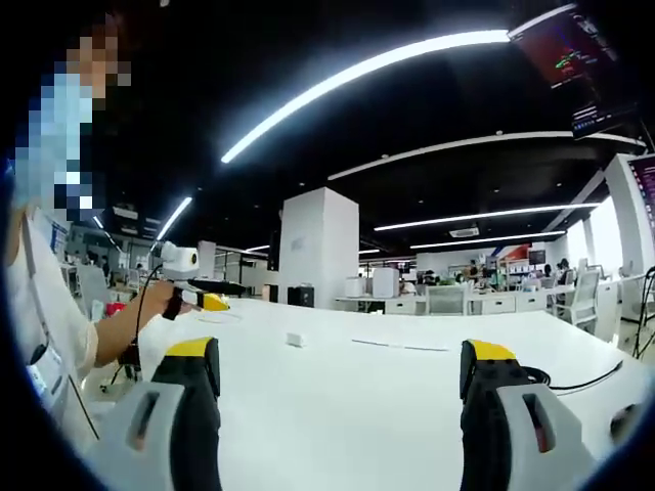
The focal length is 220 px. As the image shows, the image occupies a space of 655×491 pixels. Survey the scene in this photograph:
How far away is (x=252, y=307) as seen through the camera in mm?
1384

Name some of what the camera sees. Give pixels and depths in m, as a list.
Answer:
- small white adapter (296,339): 0.549 m

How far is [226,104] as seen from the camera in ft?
5.99

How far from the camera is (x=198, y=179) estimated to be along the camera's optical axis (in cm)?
322.3

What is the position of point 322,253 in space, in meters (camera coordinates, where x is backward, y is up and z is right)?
(-3.368, -0.047, -0.262)

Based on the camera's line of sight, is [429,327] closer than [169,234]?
Yes

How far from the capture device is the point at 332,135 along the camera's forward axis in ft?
8.37

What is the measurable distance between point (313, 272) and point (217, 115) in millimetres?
2702

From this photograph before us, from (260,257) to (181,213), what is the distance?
247.0 cm

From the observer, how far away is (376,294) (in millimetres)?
2811

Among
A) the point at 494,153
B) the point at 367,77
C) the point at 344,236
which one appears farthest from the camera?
the point at 344,236

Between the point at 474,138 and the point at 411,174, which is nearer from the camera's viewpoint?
the point at 474,138

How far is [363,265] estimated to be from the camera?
18.303 ft

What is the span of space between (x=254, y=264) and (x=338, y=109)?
14.332ft

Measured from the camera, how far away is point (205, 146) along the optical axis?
2.45 metres

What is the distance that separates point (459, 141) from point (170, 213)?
640.0 centimetres

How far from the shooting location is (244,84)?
62.87 inches

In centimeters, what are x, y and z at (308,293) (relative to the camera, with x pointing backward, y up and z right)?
(-318.0, -64.4, -46.7)
